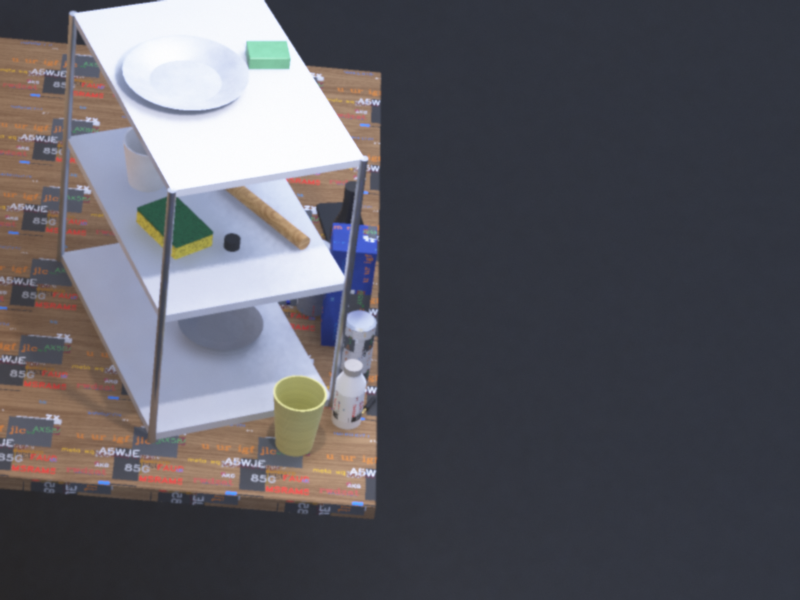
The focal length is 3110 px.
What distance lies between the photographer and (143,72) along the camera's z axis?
16.117 feet

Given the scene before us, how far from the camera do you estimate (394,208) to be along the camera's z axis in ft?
22.67

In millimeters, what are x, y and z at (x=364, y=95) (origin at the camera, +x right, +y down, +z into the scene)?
(-66, -382, 5821)

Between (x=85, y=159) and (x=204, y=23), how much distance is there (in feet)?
1.02

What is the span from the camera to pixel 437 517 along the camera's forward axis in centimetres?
616.4

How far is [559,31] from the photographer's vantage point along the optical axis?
7.51 metres

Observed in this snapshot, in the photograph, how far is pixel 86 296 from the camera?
5.27 metres

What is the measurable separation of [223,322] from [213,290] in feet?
1.07

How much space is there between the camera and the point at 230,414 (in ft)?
16.66

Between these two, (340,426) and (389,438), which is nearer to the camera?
(340,426)

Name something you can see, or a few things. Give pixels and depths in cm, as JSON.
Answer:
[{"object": "bottle", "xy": [349, 396], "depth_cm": 505.8}, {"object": "plate", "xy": [186, 72], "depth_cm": 493.2}]

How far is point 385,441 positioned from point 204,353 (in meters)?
1.19

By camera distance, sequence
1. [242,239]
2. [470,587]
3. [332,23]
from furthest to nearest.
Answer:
[332,23], [470,587], [242,239]

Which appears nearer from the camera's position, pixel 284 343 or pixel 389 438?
pixel 284 343

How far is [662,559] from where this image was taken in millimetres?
6143

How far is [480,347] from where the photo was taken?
657.7cm

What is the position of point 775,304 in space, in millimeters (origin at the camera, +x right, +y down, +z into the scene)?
(820, 10, 6799)

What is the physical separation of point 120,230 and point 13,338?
313 millimetres
